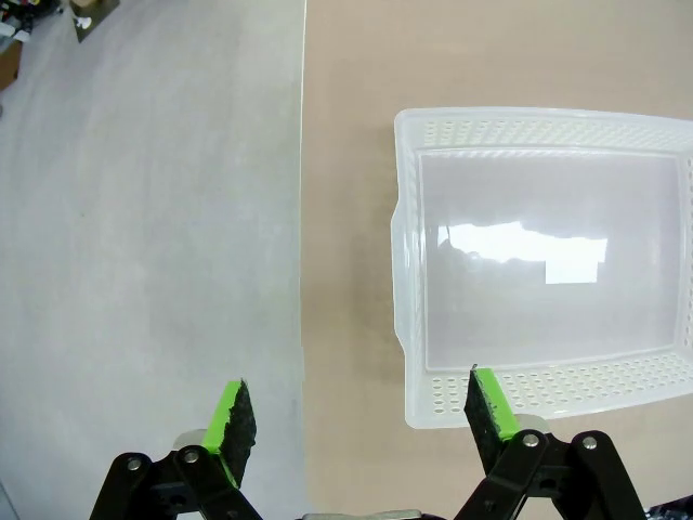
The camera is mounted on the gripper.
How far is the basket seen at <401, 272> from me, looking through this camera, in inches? 9.6 in
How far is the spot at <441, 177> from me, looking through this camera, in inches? 11.8 in
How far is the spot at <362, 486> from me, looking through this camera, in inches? 13.7 in
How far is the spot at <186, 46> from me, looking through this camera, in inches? 46.1 in
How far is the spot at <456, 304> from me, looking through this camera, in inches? 12.3 in
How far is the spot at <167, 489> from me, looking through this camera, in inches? 3.4 in
